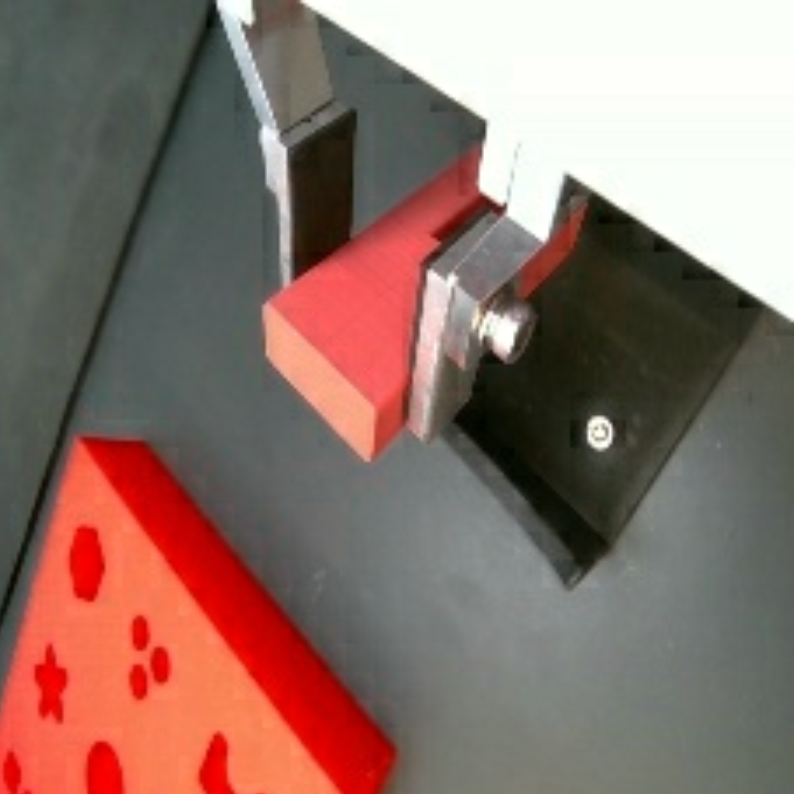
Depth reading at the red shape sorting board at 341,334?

14.7 centimetres

